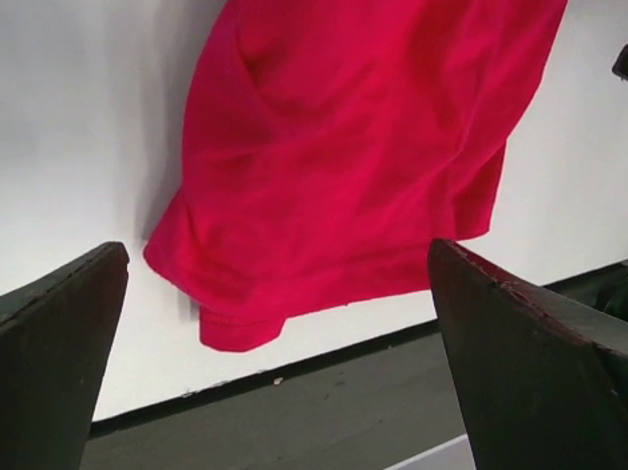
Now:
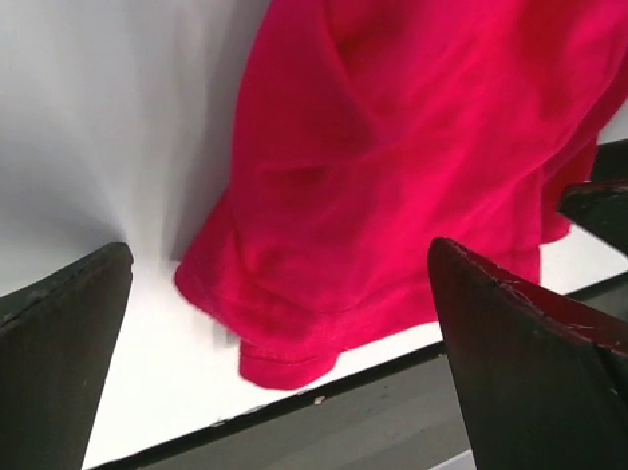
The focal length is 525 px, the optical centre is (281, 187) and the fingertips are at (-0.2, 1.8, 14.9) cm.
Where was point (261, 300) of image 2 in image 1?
[212, 269]
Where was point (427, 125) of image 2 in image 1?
[340, 130]
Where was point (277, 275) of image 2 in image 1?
[222, 246]
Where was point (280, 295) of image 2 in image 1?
[227, 264]
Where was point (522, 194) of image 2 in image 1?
[435, 193]
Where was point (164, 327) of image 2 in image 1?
[137, 297]
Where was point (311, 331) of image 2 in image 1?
[254, 295]
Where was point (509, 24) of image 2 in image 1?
[400, 54]
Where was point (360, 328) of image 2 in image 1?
[298, 298]
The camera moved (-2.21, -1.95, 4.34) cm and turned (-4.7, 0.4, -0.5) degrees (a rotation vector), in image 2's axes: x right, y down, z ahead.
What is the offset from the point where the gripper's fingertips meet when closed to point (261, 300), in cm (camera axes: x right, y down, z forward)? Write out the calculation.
Same point in image 1: (212, 269)
Lens distortion: small
With the camera's turn undone = (212, 269) rotated by (4.7, -0.4, 0.5) degrees = (208, 225)
Parallax in y = 225 − 300 = -75 px
Pixels from centre = 225 − 187 = 38 px
Depth = (focal length × move down − pixels from centre × move ahead) / parallax = (525 × (-1.95) − 38 × 4.34) / (-75) = (-1023.75 − 164.92) / (-75) = -1188.67 / (-75) = 15.8 cm
Right of the camera = (x − centre x) × depth / focal length = (261 − 281) × 15.8 / 525 = -0.6 cm
Down from the camera = (y − centre y) × depth / focal length = (300 − 187) × 15.8 / 525 = 3.4 cm
Offset = (right, down, depth) − fingertips = (-0.6, 3.4, 15.8) − (-0.2, 1.8, 14.9) = (-0.4, 1.6, 0.9) cm
Between the fingers? maybe
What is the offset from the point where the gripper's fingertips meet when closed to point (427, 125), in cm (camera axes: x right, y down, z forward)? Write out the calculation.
Same point in image 1: (340, 130)
Lens distortion: small
With the camera's turn undone = (340, 130) rotated by (4.7, -0.4, 0.5) degrees = (338, 87)
Parallax in x = 338 − 427 = -89 px
Pixels from centre = 338 − 281 = 57 px
Depth = (focal length × move right − pixels from centre × move ahead) / parallax = (525 × (-2.21) − 57 × 4.34) / (-89) = (-1160.25 − 247.38) / (-89) = -1407.63 / (-89) = 15.8 cm
Right of the camera = (x − centre x) × depth / focal length = (427 − 281) × 15.8 / 525 = 4.4 cm
Down from the camera = (y − centre y) × depth / focal length = (125 − 187) × 15.8 / 525 = -1.9 cm
Offset = (right, down, depth) − fingertips = (4.4, -1.9, 15.8) − (-0.2, 1.8, 14.9) = (4.6, -3.7, 0.9) cm
Between the fingers? no
